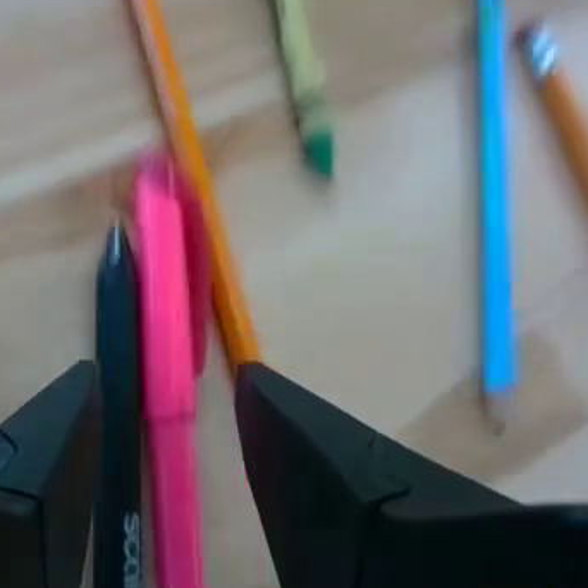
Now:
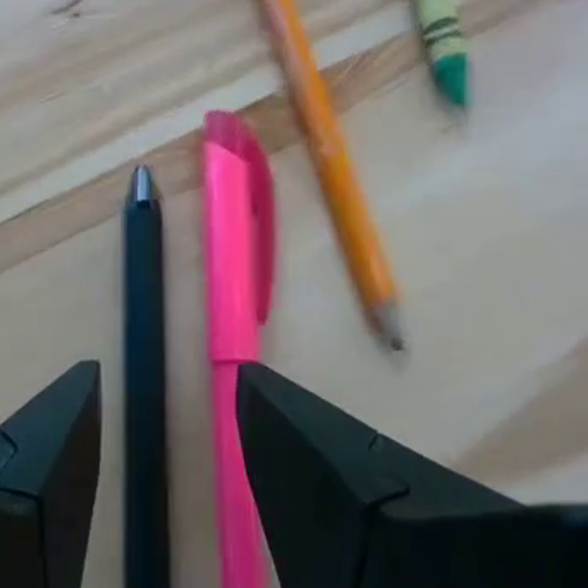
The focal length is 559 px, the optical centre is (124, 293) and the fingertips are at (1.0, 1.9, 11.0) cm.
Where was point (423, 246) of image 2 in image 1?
[292, 318]
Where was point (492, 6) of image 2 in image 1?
[353, 87]
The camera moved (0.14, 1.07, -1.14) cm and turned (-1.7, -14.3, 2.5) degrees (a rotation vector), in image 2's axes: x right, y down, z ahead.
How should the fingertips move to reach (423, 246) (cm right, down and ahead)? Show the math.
Same point in image 1: (292, 318)
Lens distortion: small
With the camera's turn undone = (292, 318) rotated by (1.7, 14.3, -2.5) degrees = (461, 292)
Parallax in y = 292 − 246 = 46 px
Pixels from centre = 292 − 293 = -1 px
Depth = (focal length × move down − pixels from centre × move ahead) ÷ parallax = (559 × 1.07 − (-1) × (-1.14)) ÷ 46 = (598.13 − 1.14) ÷ 46 = 596.99 ÷ 46 = 13.0 cm
Right of the camera = (x − centre x) × depth ÷ focal length = (423 − 124) × 13.0 ÷ 559 = 7.0 cm
Down from the camera = (y − centre y) × depth ÷ focal length = (246 − 293) × 13.0 ÷ 559 = -1.1 cm
From the fingertips = (right, down, depth) − fingertips = (7.0, -1.1, 13.0) − (1.0, 1.9, 11.0) = (6.0, -3.0, 2.0) cm
Between the fingers? no
